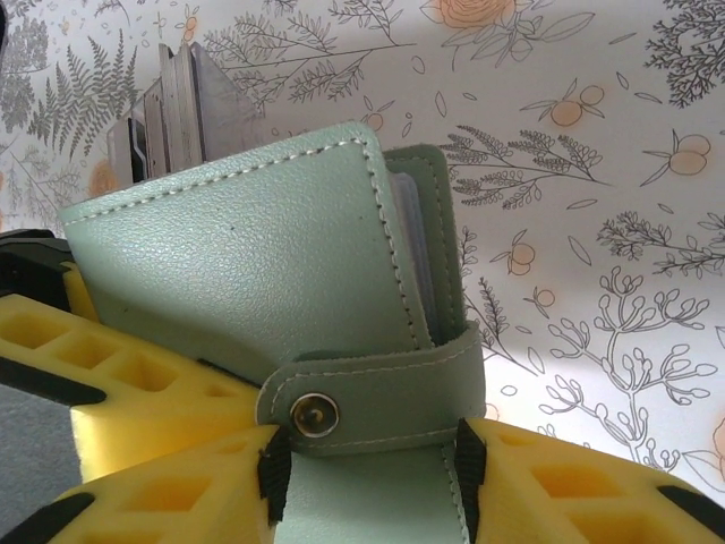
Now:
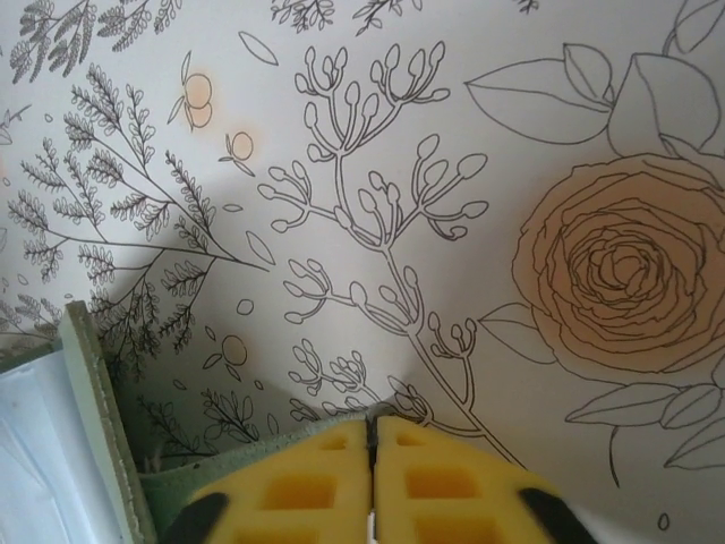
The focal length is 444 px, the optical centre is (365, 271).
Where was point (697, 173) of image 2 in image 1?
out of view
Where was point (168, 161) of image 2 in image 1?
[480, 283]
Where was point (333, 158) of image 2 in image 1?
[612, 330]
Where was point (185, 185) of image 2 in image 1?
[489, 302]
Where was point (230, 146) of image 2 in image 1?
[536, 295]
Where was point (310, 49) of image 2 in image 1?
[618, 267]
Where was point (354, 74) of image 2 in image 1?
[643, 292]
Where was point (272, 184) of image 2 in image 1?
[561, 328]
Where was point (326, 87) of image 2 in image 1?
[621, 292]
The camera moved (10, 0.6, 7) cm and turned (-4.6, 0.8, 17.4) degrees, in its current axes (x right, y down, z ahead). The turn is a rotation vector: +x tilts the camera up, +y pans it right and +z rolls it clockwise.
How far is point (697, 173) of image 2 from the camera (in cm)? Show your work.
In image 1: out of view, so can't triangulate
Depth by eye ≈ 7.0 cm
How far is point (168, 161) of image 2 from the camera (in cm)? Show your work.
In image 1: (480, 283)
Lens distortion: small
With the camera's turn undone = (480, 283) rotated by (4.6, -0.8, -17.4) degrees = (467, 214)
Disparity in x = 467 − 168 = 299 px
Pixels from centre = 467 − 365 = 102 px
Depth = (focal length × move right − pixels from centre × move ahead) ÷ disparity = (444 × 10 − 102 × 7) ÷ 299 = (4440 − 714) ÷ 299 = 3726 ÷ 299 = 12.5 cm
